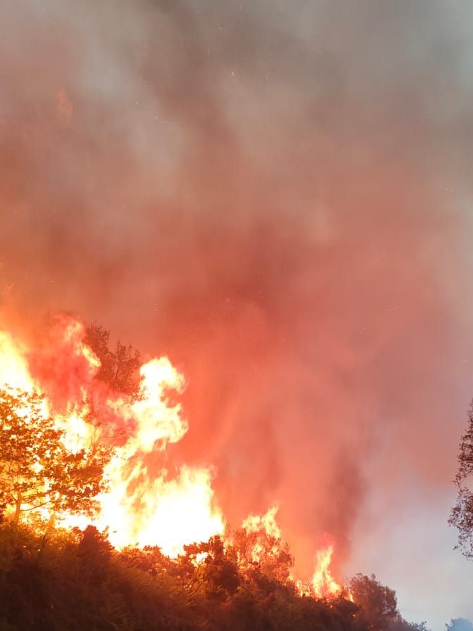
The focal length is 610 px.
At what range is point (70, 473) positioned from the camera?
2095 cm

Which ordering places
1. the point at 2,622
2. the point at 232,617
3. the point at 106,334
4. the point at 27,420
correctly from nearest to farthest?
the point at 2,622
the point at 27,420
the point at 232,617
the point at 106,334

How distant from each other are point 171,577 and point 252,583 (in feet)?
23.2

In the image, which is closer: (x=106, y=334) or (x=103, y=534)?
(x=103, y=534)

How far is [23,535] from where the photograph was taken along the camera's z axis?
18178 mm

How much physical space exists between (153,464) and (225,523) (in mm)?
6575

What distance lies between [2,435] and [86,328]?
11.0m

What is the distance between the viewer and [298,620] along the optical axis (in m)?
30.3

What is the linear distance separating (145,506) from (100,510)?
9087mm

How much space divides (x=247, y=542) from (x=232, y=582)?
1193 cm

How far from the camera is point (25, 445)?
20924 millimetres

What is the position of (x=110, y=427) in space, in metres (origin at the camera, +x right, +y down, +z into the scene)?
(-6.08, 5.65, 30.13)

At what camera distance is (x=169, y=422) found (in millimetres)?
33340

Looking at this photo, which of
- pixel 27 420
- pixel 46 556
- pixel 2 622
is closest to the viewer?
pixel 2 622

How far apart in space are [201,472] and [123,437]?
6.84 m

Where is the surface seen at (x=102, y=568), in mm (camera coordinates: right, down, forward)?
(-4457, 8519, 20067)

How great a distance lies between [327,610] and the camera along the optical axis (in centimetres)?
3748

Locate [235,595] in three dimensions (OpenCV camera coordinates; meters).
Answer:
(-0.07, 12.87, 26.74)

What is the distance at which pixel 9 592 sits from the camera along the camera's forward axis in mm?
15841

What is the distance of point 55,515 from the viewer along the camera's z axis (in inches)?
826

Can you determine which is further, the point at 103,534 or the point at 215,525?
the point at 215,525

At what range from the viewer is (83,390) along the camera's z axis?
29.3m
